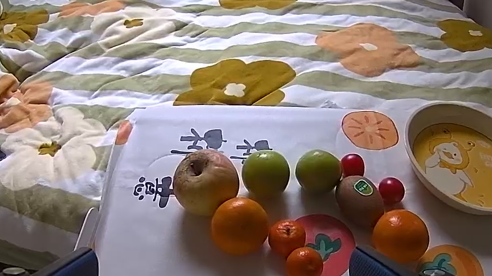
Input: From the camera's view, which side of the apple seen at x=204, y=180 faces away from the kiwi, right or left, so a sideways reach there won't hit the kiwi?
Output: left
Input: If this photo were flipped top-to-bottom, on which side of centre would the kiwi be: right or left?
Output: right
